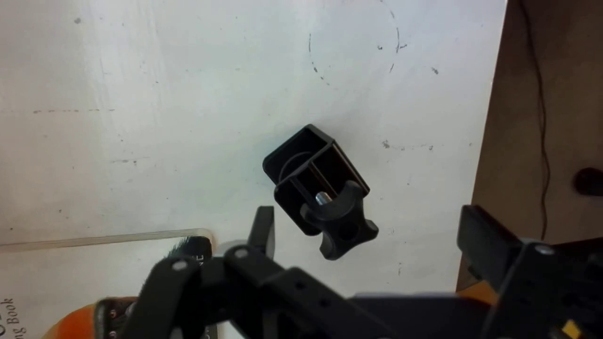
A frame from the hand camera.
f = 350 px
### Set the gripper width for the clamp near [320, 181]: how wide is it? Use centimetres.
5.4 centimetres

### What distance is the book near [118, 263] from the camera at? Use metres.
0.273 metres

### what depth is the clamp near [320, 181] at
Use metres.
0.218 metres

